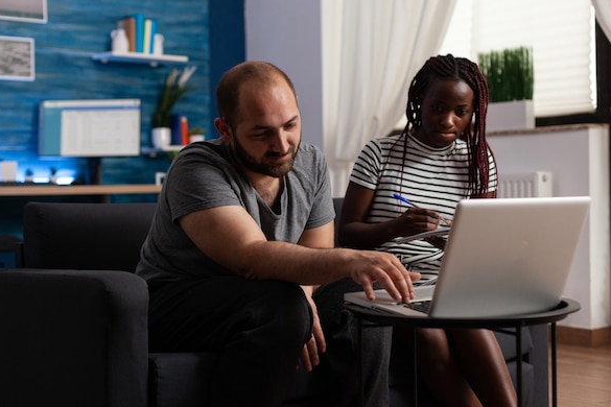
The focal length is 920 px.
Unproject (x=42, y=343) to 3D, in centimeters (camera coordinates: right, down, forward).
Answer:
(-59, 32, 207)

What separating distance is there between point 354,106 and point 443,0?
2.62ft

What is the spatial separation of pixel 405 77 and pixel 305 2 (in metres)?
1.05

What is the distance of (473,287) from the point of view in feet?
5.18

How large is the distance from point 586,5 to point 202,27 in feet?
8.46

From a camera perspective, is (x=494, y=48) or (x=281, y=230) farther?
(x=494, y=48)

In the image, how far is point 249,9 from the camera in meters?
5.98

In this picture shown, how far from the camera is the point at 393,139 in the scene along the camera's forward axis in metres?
2.56

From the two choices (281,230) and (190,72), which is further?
(190,72)

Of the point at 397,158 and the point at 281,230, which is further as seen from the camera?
the point at 397,158

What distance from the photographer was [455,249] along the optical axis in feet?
5.00

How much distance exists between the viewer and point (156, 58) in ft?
17.9

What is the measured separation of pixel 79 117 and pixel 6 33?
23.5 inches

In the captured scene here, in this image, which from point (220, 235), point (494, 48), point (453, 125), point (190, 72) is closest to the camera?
point (220, 235)

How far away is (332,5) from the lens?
209 inches

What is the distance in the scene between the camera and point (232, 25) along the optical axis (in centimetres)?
596

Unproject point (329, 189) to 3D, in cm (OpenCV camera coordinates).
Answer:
(6, -3, 226)

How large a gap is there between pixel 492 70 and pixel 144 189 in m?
1.95

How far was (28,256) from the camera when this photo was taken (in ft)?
7.83

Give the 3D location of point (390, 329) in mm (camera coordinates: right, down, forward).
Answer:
(193, 286, 2091)

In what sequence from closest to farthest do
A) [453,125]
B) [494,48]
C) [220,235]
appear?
1. [220,235]
2. [453,125]
3. [494,48]

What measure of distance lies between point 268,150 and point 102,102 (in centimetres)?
341

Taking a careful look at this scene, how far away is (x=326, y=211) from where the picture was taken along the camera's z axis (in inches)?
87.9
